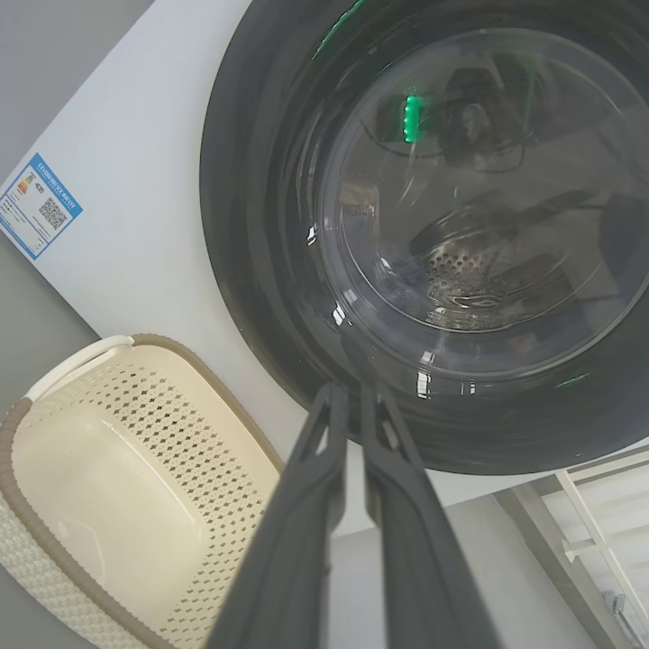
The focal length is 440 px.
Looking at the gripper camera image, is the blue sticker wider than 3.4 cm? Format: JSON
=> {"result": true}
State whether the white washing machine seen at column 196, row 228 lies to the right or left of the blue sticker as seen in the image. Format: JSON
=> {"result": "right"}
